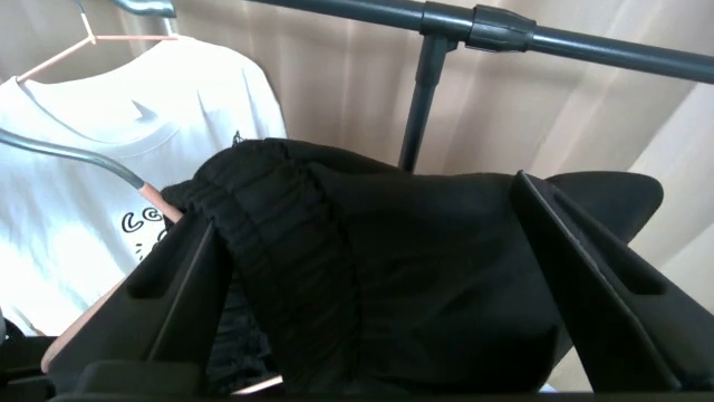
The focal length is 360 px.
Q: Which of these two is further from the camera: pixel x=339, y=29, pixel x=19, y=86?
A: pixel x=339, y=29
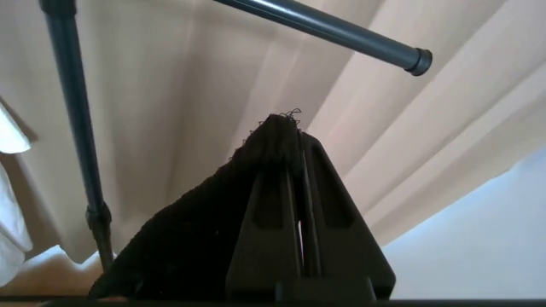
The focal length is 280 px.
Q: Which of these two is further from the camera: pixel x=223, y=68, pixel x=399, y=184?
A: pixel x=399, y=184
